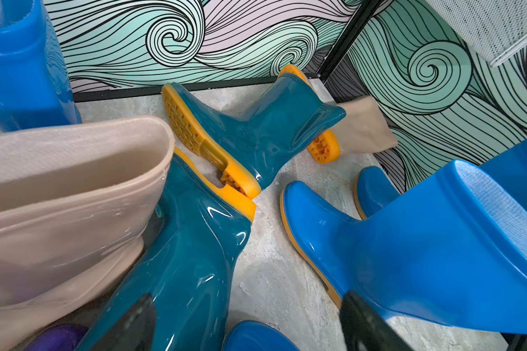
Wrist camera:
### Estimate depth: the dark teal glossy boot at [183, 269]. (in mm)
286 millimetres

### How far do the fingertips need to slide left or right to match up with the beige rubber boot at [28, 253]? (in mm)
Left: 119 millimetres

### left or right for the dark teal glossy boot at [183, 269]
Left

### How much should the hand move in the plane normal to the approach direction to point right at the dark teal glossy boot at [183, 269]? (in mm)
Left: 78 millimetres, down: 146 millimetres

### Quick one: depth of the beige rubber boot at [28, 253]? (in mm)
127 millimetres

